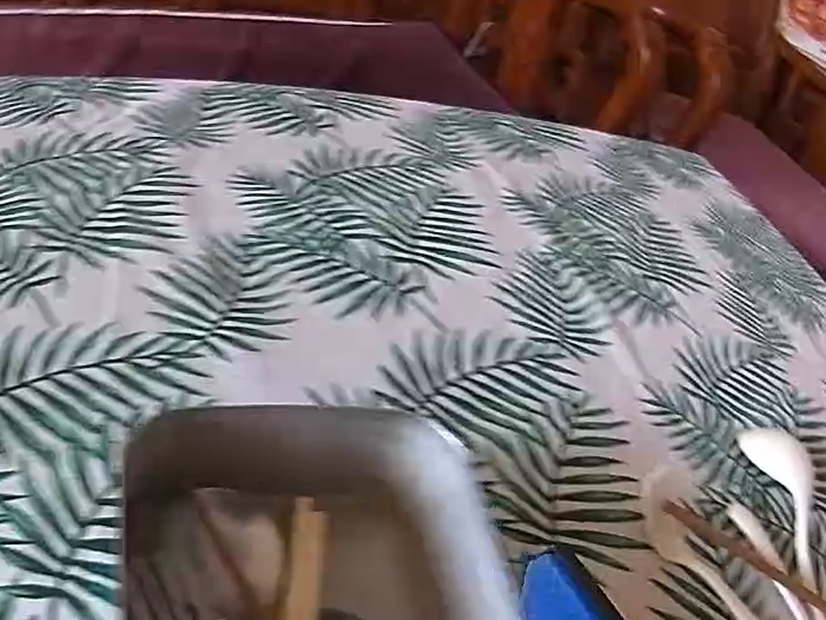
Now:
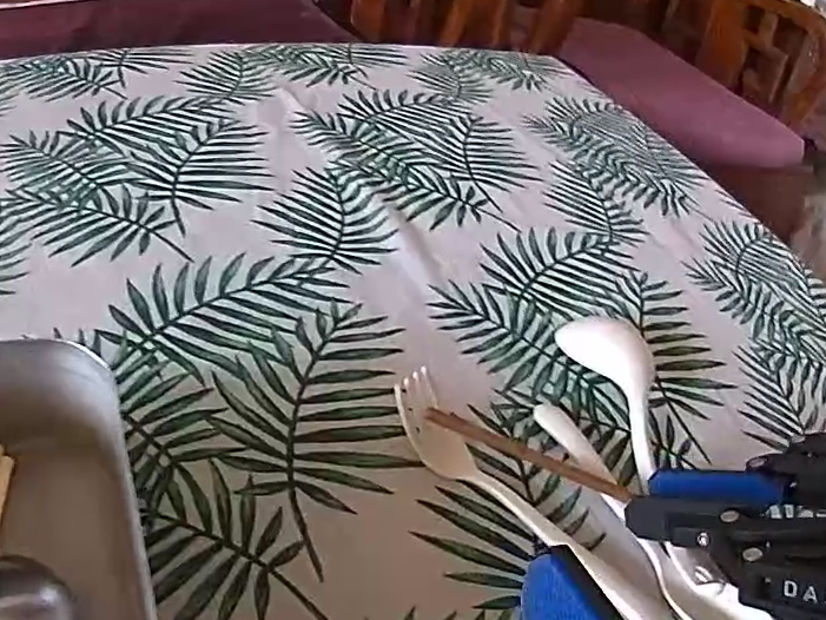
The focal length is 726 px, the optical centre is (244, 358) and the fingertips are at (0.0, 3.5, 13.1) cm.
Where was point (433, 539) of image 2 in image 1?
[663, 613]
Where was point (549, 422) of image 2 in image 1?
[739, 519]
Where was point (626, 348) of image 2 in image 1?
[793, 458]
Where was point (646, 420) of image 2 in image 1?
[806, 523]
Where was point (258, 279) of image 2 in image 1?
[505, 358]
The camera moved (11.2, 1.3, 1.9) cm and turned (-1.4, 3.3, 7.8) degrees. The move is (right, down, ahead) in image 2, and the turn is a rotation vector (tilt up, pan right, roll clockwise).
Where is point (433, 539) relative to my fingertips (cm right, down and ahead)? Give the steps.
Match in image 1: (663, 613)
Lens distortion: too large to triangulate
Depth ≈ 26.4 cm
Right of the camera ≈ 7.2 cm
Down from the camera ≈ 6.9 cm
Offset = (right, down, depth) - fingertips = (7.2, 6.9, 26.4) - (0.0, 3.5, 13.1) = (7.2, 3.4, 13.3) cm
Would the fingertips close on that exact spot? no
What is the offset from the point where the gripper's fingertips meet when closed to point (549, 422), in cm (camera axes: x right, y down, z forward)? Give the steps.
Match in image 1: (739, 519)
Lens distortion: too large to triangulate
Depth ≈ 30.0 cm
Right of the camera ≈ 13.5 cm
Down from the camera ≈ 2.8 cm
Offset = (right, down, depth) - fingertips = (13.5, 2.8, 30.0) - (0.0, 3.5, 13.1) = (13.5, -0.7, 16.9) cm
Would the fingertips close on that exact spot? no
